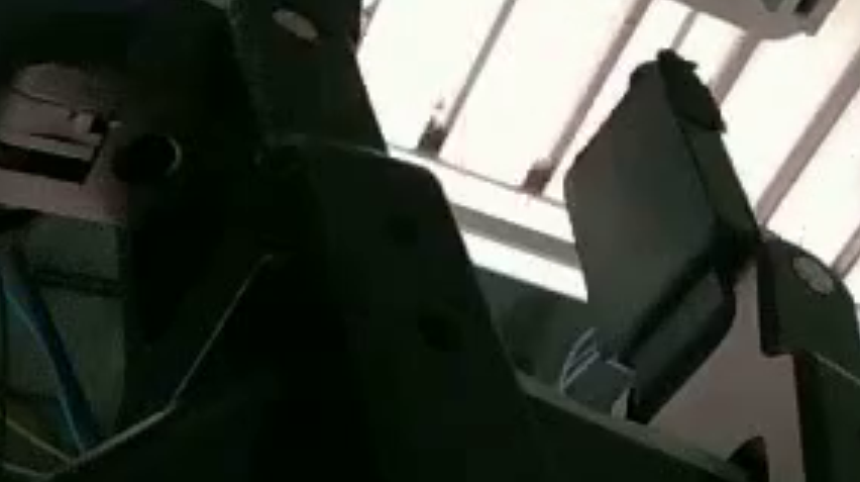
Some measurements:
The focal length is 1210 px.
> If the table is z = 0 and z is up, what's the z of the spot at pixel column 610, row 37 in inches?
0.0
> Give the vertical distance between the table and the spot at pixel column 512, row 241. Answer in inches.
0.0
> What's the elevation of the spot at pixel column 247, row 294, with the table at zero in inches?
10.8
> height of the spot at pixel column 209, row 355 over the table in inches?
10.8
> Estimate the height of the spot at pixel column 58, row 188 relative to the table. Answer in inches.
10.3
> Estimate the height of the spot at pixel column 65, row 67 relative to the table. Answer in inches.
10.2
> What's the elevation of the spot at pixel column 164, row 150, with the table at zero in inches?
10.0
